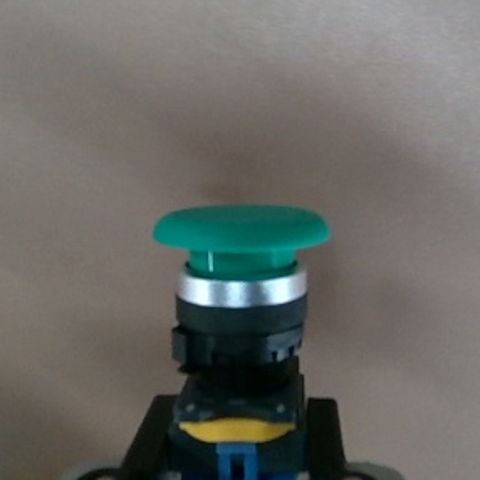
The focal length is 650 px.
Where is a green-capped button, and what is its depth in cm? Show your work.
Pixel: (237, 242)
Opposite edges: (160, 242), (323, 242)
Size in pixels = 323 - 160 = 163 px
True size ~ 3.5 cm
Distance = focal length * true size / size in pixels = 650 * 3.5 / 163 = 14.0 cm
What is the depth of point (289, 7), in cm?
20.6
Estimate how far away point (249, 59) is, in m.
0.210
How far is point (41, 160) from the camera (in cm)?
21.9
